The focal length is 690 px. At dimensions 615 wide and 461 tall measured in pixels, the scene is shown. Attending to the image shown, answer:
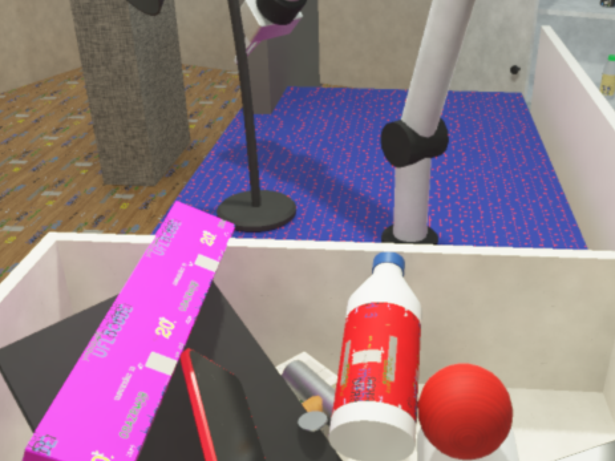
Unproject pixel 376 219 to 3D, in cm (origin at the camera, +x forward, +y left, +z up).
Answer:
(110.0, -11.2, 1.7)

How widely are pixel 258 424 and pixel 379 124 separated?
102.5 centimetres

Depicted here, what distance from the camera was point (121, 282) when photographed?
73.2 cm

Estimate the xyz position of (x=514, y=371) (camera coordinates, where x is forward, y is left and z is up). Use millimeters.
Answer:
(726, -222, -151)

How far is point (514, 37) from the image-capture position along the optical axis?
199.2cm

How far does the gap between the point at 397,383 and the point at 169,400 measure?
18.8 cm

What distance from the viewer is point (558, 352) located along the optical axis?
27.89 inches

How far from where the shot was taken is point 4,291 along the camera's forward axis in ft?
2.076

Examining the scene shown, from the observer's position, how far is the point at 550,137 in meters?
1.442

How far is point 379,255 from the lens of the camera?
630 millimetres

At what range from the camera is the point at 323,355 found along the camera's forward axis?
74.7 centimetres

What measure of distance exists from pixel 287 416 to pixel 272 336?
17.4cm

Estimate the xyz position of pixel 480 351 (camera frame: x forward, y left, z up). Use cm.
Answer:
(71.9, -18.3, -12.8)

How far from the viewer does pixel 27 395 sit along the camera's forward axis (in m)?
0.546

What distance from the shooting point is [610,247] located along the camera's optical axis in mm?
984
